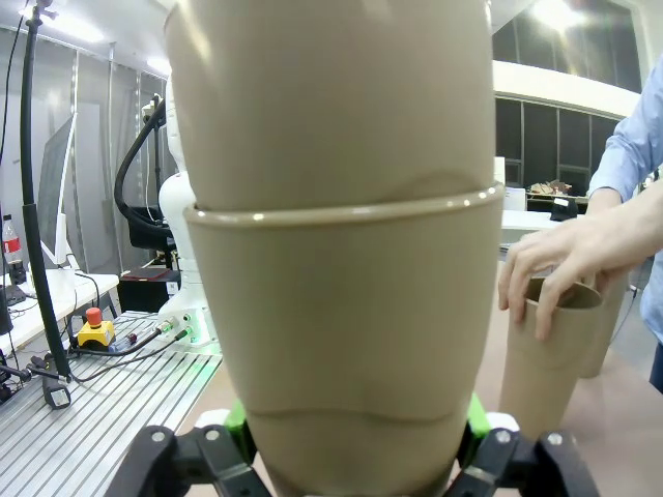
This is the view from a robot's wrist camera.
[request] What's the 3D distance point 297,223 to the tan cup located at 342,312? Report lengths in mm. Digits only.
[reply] 18
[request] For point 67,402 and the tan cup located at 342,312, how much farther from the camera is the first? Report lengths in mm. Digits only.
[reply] 474
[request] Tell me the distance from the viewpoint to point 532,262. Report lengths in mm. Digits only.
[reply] 262
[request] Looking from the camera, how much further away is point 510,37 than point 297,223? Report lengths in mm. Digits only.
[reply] 4743
